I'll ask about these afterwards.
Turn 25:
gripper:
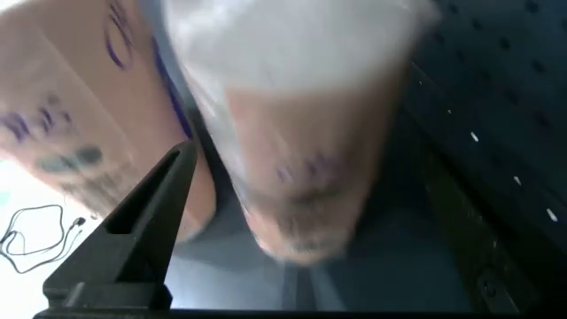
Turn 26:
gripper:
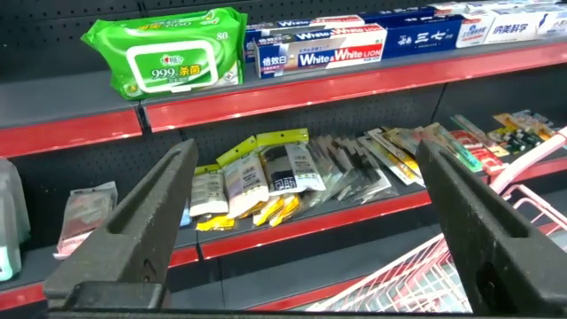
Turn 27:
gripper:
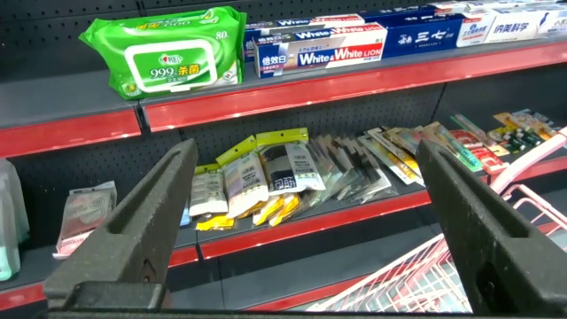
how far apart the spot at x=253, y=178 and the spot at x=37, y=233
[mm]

579 mm.

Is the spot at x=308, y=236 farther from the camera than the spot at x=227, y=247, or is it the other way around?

The spot at x=308, y=236.

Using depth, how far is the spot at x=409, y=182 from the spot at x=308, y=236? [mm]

453 mm.

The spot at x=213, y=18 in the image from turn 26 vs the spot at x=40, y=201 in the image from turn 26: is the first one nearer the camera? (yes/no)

Yes.

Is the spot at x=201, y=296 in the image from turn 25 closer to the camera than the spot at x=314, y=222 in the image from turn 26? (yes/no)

Yes.

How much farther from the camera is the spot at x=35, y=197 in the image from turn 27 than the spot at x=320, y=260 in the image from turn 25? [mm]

618 mm.

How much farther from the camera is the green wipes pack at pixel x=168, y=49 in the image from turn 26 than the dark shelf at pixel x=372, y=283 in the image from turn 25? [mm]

198 mm.

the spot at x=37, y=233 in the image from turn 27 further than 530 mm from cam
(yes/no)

Yes.

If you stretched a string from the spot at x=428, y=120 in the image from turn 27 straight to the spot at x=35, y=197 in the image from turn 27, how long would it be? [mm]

1239 mm.

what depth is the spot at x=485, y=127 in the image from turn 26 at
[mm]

1012 mm.

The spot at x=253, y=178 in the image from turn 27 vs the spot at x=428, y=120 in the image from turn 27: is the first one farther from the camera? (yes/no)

No.

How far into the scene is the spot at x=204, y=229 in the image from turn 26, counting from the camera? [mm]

752 mm.

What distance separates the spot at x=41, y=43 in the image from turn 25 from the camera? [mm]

99 mm.

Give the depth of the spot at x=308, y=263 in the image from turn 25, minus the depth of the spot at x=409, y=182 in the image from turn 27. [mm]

-588 mm.

